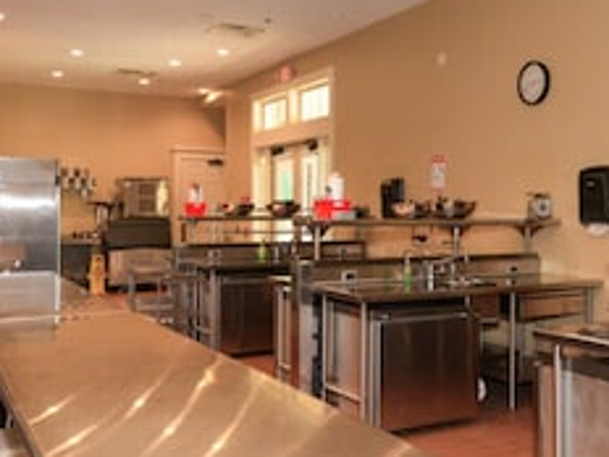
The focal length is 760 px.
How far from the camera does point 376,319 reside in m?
4.49

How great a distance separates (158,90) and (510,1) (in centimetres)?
809

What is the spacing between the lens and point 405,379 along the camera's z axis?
4536mm

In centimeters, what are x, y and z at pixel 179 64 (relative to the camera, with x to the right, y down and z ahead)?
(-159, -220, 1035)

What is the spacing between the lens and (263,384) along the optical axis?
2.03 m

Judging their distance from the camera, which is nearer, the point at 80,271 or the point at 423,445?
the point at 423,445

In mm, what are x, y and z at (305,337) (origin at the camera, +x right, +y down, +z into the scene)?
(41, 717, 5113)

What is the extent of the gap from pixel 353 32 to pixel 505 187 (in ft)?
10.1

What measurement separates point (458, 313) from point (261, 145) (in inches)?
261

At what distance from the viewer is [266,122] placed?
1091cm

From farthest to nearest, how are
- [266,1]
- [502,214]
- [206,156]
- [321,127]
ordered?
[206,156] → [321,127] → [266,1] → [502,214]

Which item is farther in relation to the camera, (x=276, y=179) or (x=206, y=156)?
(x=206, y=156)

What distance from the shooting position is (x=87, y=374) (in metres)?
2.18

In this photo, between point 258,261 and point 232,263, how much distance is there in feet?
0.88

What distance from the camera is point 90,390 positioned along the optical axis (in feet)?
6.58

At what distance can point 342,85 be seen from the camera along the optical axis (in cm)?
847

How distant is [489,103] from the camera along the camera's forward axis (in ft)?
20.1

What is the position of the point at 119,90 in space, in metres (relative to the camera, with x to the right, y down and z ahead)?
(-2.93, -2.28, 12.86)

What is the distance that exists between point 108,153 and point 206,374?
37.6 ft

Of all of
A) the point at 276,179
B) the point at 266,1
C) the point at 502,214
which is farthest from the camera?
the point at 276,179

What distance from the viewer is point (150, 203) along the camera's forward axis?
12771mm

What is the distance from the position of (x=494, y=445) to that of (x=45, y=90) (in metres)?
10.5

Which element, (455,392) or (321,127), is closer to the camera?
(455,392)
